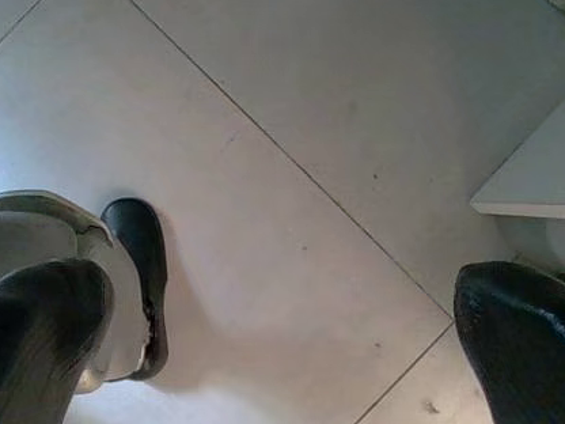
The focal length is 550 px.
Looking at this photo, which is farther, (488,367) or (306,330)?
(306,330)

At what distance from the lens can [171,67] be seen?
0.59 metres

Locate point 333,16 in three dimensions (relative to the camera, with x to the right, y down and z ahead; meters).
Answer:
(0.054, -0.211, 0.606)

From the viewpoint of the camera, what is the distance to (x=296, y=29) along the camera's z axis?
60.2 centimetres

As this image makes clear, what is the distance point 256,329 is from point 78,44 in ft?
1.20

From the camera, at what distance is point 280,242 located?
0.61 m

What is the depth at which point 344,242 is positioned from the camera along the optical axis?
2.044 feet

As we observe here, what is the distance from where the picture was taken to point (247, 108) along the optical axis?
0.60m

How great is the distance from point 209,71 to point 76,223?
343 millimetres

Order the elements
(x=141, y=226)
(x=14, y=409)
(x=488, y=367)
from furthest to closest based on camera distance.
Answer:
(x=141, y=226), (x=488, y=367), (x=14, y=409)

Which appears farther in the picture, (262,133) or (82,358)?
(262,133)

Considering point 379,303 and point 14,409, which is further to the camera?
point 379,303

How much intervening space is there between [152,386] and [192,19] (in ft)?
1.33

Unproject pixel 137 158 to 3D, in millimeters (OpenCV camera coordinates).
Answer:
(-158, -58, 590)

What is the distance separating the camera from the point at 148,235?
22.77 inches

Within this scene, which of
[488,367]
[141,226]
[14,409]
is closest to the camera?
[14,409]

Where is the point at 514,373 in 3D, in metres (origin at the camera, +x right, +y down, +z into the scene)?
(0.035, 0.024, 0.085)

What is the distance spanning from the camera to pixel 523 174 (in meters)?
0.58

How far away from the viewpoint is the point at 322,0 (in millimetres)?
604

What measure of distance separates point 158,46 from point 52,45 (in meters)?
0.11

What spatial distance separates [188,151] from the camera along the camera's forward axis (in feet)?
1.96

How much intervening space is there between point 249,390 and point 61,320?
568mm

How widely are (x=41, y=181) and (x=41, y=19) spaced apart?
172 mm
